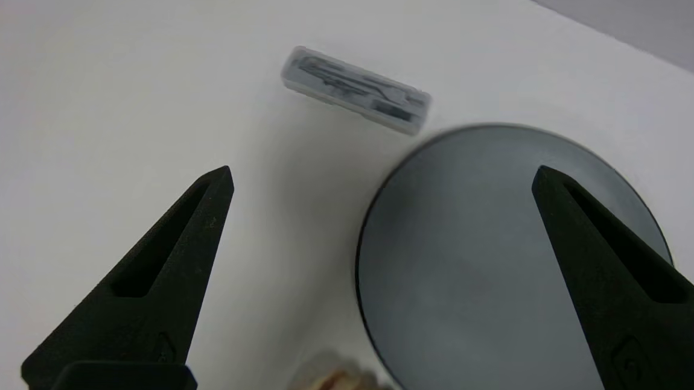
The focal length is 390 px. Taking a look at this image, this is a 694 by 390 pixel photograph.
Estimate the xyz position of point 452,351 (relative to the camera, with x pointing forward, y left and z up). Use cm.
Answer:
(28.1, -7.6, -11.3)

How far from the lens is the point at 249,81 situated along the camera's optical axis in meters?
0.36

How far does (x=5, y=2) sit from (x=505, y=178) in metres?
0.49

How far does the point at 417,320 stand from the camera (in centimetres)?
28.6

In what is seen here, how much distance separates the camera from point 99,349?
0.07m

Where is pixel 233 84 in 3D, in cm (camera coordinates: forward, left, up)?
(35.9, 10.4, 10.1)

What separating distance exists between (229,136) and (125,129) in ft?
0.30

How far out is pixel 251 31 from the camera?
37.9 cm

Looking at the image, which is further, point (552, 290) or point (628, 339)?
point (552, 290)

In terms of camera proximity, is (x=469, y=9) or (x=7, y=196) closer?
(x=7, y=196)

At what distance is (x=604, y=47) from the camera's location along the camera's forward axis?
14.88 inches

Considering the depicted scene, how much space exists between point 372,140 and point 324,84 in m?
0.07

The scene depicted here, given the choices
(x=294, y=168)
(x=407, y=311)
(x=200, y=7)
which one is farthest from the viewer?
(x=200, y=7)

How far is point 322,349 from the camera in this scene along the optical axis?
28.6cm

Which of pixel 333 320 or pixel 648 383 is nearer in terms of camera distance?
pixel 648 383

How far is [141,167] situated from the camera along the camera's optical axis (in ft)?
1.08

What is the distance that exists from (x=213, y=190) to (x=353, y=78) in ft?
0.86

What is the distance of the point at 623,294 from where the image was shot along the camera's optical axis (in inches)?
3.22

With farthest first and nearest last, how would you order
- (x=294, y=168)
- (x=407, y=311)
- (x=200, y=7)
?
(x=200, y=7) → (x=294, y=168) → (x=407, y=311)

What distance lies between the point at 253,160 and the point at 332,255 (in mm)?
106

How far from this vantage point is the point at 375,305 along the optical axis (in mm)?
280

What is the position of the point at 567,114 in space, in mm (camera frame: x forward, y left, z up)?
(351, -198, 72)

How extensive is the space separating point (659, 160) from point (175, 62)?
1.449 ft
